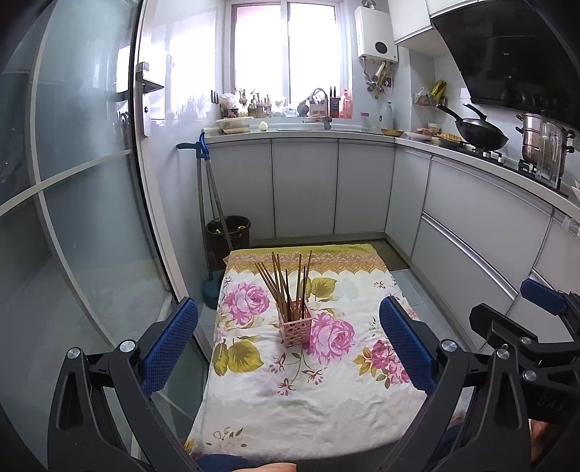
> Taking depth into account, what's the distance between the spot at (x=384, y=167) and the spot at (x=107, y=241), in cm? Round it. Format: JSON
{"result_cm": 146}
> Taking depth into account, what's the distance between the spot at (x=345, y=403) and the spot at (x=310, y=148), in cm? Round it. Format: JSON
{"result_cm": 123}
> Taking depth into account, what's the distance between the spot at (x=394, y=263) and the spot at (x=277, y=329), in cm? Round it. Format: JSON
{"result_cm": 105}
